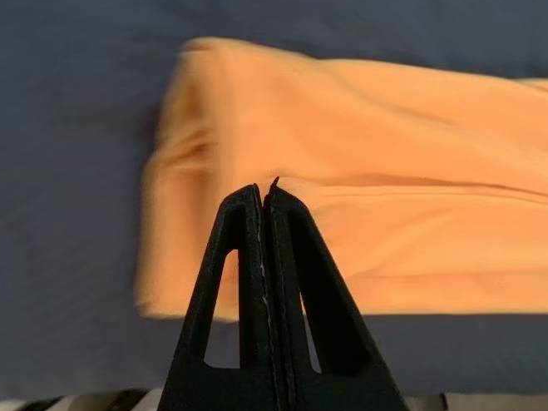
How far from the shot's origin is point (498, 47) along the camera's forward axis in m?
0.330

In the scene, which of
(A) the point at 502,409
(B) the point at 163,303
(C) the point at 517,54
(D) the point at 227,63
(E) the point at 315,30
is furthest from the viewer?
(A) the point at 502,409

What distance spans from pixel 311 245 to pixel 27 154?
0.164 metres

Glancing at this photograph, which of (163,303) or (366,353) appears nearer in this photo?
(366,353)

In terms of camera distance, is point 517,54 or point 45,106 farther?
point 517,54

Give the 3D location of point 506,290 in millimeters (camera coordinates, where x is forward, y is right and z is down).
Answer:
(316, 127, 48)

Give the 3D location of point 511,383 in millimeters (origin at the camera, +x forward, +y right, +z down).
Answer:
(375, 156, 118)

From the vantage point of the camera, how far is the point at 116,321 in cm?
25.0

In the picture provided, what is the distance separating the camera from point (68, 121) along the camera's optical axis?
0.752 ft

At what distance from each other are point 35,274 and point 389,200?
0.168 m

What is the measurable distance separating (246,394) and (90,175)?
17.6cm

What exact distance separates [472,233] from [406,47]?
10.6cm

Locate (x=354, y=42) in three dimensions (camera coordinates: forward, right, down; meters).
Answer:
(0.293, 0.041, -0.086)

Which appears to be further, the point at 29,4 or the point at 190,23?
the point at 190,23

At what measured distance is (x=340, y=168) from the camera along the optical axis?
0.812ft

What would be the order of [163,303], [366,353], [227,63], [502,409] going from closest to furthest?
1. [366,353]
2. [227,63]
3. [163,303]
4. [502,409]

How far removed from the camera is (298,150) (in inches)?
8.99

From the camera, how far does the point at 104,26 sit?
0.237m

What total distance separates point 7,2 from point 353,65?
0.509ft

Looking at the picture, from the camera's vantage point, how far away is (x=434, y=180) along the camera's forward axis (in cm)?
28.2

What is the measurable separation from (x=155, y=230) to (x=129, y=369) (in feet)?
0.281

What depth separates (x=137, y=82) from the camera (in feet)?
0.798

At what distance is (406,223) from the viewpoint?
10.81 inches
